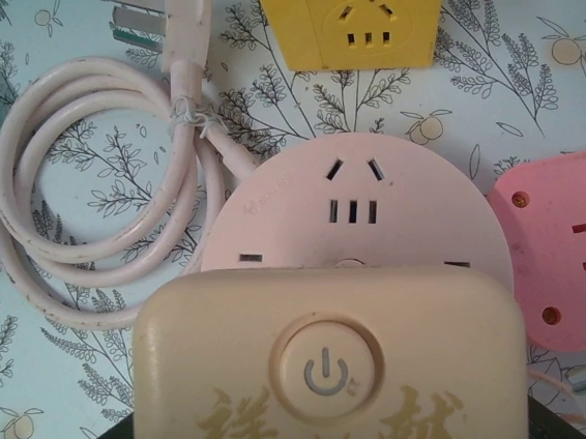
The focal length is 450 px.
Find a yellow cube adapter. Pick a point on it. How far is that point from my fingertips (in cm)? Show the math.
Where the fingertips would meet: pixel (340, 410), depth ≈ 9.5 cm
Yellow cube adapter: pixel (337, 35), depth ≈ 15.8 cm
Forward = object depth − fingertip depth = 15.8 − 9.5 = 6.3 cm
Right of the fingertips ≈ 0.0 cm
Down from the fingertips ≈ -11.1 cm
Distance = √(forward² + right² + down²) = √(6.3² + 0.0² + (-11.1)²) = 12.8 cm
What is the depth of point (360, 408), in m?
0.061
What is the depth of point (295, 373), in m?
0.061
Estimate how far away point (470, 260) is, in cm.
13.7
